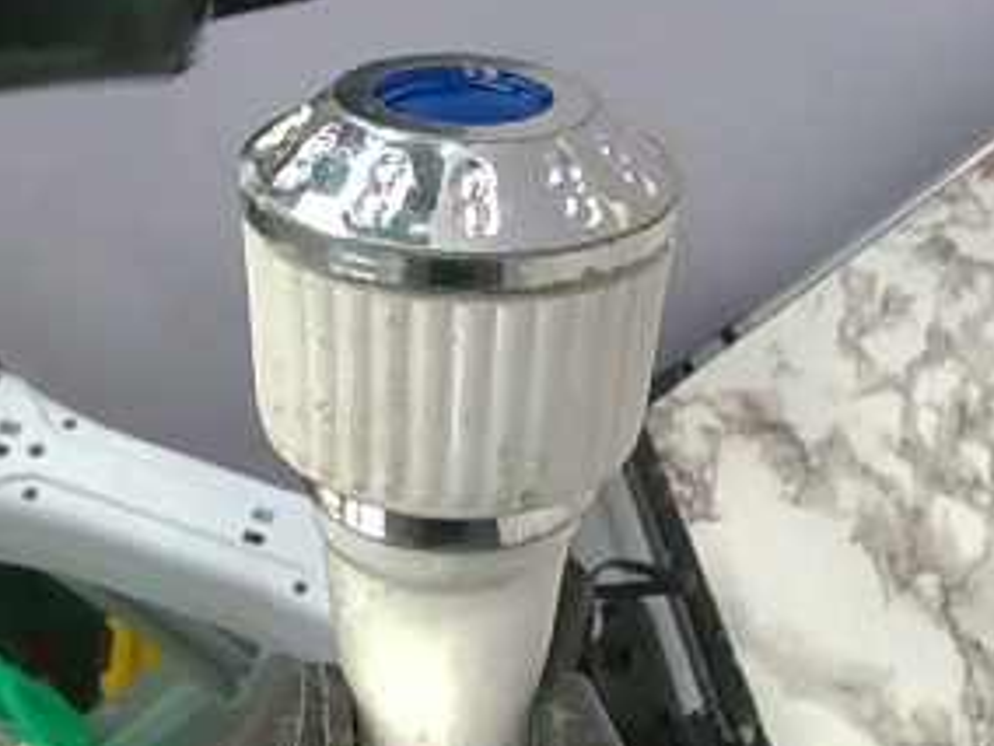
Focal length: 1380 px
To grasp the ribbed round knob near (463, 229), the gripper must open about 1.3 in.
